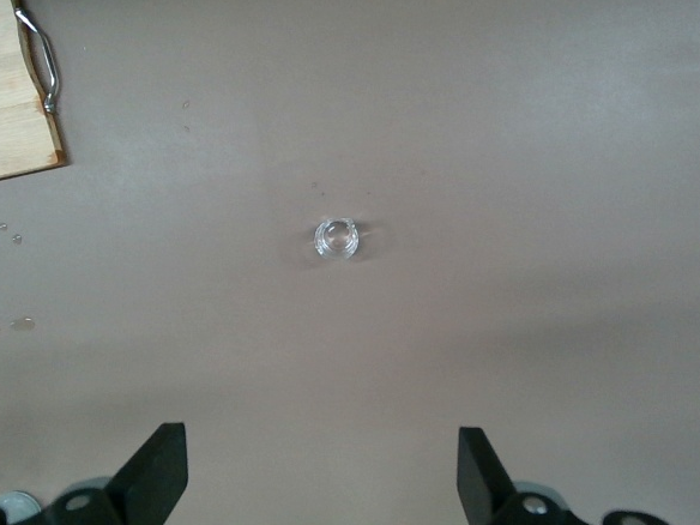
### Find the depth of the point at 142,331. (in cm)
Around 60.1 cm

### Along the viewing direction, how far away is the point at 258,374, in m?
Around 0.607 m

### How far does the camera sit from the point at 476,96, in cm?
Around 54.8 cm

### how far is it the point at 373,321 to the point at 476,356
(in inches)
Around 5.6 in

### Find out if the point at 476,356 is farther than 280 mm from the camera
Yes

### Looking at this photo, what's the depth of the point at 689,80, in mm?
Around 539 mm

